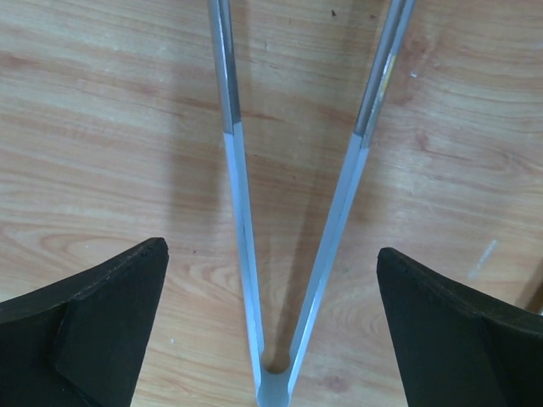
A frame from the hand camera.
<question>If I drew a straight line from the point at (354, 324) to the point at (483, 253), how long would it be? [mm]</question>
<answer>71 mm</answer>
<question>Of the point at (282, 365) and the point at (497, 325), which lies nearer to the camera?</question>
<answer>The point at (497, 325)</answer>
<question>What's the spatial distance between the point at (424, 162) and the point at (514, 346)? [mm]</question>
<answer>101 mm</answer>
